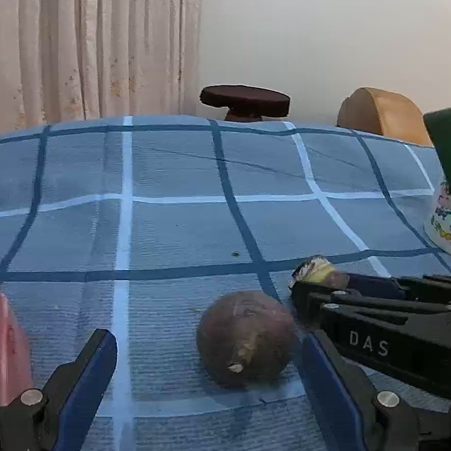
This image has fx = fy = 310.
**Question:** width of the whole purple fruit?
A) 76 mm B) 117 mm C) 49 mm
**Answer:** C) 49 mm

